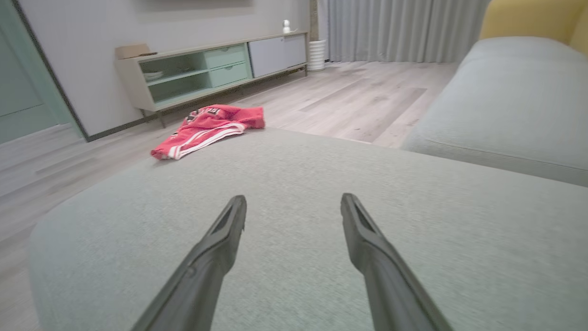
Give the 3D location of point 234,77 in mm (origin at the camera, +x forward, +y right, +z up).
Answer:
(2249, -557, 818)

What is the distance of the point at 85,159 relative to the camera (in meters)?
1.461

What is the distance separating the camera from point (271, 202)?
0.291 m

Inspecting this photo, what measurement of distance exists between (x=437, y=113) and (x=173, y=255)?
0.646 m

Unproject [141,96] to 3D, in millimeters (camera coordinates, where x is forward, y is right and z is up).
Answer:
(1761, -1147, 515)

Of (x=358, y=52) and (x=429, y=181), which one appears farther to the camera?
(x=358, y=52)

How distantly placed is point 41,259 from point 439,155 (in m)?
0.690

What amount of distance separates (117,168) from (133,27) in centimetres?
122.5

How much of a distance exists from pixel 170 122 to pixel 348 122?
142.3 centimetres

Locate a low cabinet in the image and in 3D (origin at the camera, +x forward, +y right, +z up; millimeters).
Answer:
(213,71), at (2062, -696, 806)

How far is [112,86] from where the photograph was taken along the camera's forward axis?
5.919ft

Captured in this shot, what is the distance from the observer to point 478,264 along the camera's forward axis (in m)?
0.187

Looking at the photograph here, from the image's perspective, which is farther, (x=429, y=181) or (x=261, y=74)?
(x=261, y=74)

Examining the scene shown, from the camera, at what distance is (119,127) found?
1904 mm

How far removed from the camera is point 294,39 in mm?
2752

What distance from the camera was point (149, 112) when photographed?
6.688 feet

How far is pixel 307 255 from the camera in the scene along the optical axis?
0.216m

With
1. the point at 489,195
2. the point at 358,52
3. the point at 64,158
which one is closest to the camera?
the point at 489,195
